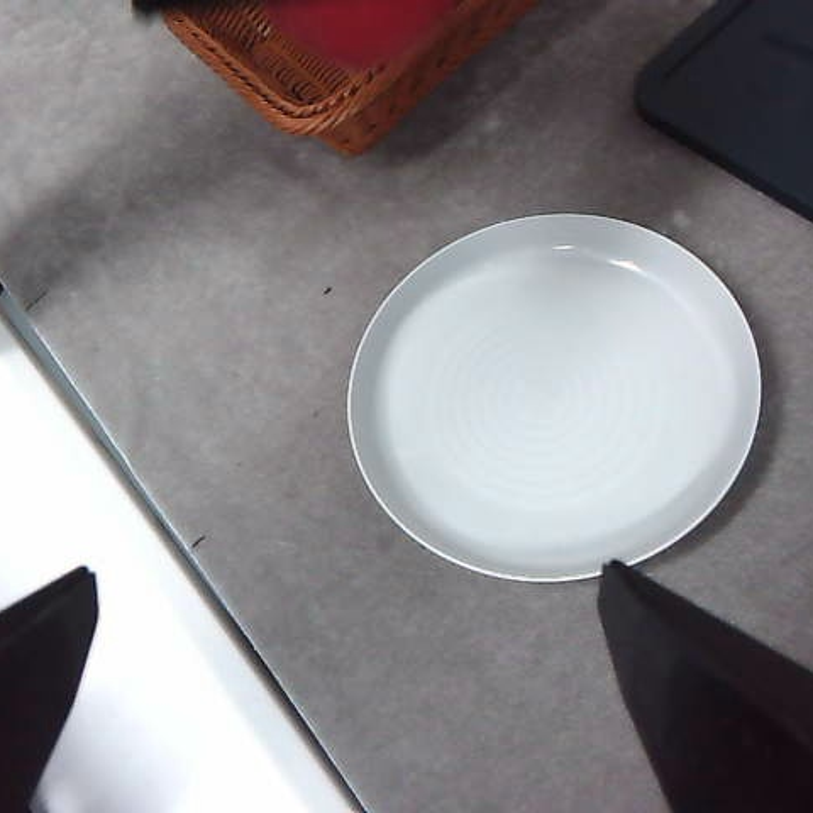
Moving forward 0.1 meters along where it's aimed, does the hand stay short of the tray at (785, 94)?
yes
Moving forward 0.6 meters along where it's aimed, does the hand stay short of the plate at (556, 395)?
no
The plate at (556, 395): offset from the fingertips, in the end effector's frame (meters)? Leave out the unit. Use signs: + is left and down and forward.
-0.100, 0.057, 0.240
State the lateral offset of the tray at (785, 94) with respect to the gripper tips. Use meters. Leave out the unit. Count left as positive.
-0.220
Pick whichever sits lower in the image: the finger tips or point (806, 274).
the finger tips
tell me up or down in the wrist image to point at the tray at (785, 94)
up
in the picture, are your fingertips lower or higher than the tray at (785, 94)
lower
